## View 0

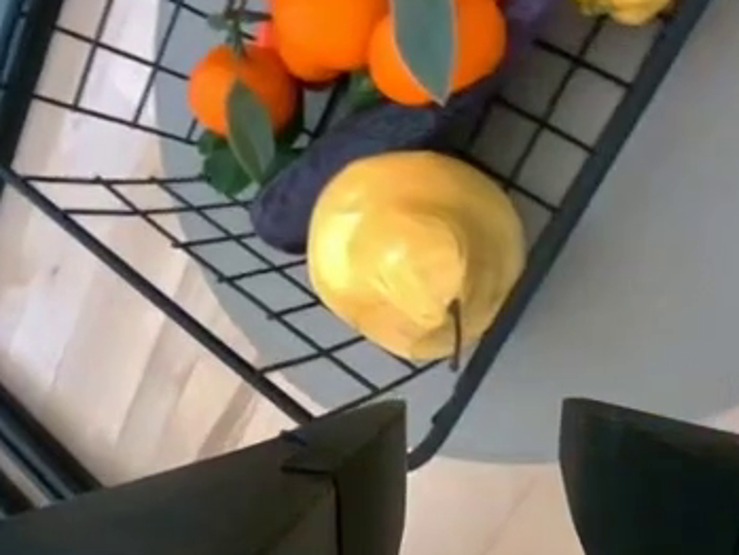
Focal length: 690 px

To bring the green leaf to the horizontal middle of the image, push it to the right.
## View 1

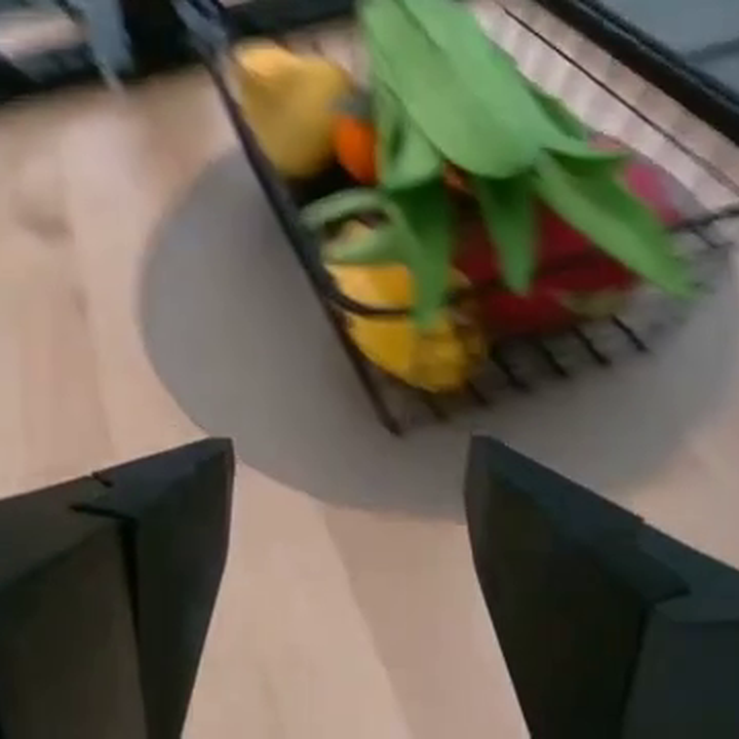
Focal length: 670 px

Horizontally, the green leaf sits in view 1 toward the right.
